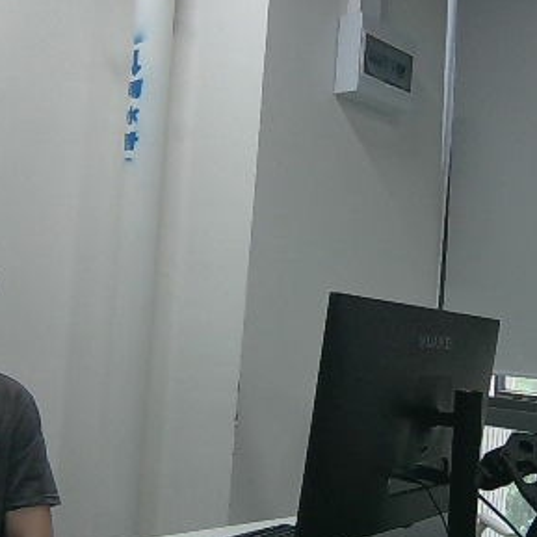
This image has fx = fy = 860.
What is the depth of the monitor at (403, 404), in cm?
119.6
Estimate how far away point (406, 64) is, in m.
2.81
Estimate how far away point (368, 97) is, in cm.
269.5
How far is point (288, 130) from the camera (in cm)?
250.3
